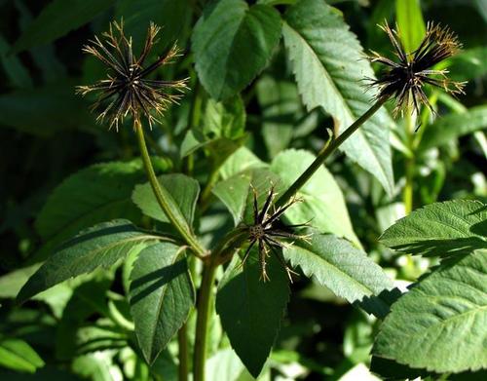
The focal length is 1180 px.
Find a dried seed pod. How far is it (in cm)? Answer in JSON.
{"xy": [131, 79], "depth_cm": 23.9}
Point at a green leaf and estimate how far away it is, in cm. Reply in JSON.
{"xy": [87, 254], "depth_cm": 26.7}
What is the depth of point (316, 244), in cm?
26.9
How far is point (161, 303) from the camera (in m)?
0.264
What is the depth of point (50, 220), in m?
0.337
